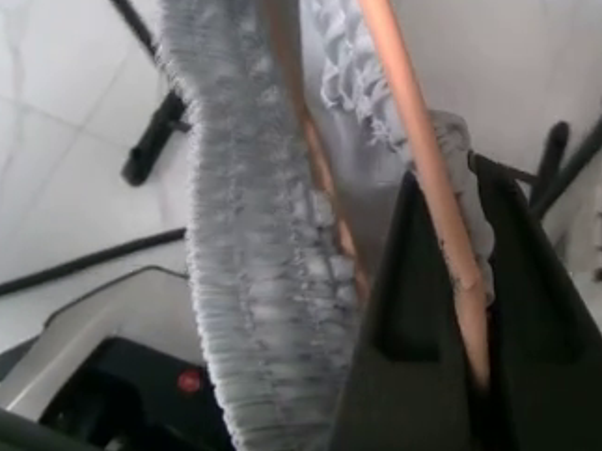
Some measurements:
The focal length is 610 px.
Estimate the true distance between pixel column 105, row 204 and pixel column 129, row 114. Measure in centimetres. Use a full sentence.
As the crow flies, pixel column 105, row 204 to pixel column 129, row 114 is 18.5 cm.
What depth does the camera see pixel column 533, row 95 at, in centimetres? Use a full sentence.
The distance between the lens and pixel column 533, row 95 is 112.7 cm.
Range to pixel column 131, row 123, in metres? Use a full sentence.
Measured from the camera, pixel column 131, row 123 is 1.230 m away.
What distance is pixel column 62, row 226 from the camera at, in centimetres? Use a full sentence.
In this image, the depth of pixel column 62, row 226 is roughly 118.7 cm.
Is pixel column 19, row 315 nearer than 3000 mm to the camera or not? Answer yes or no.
yes
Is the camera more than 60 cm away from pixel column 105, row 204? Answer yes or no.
yes
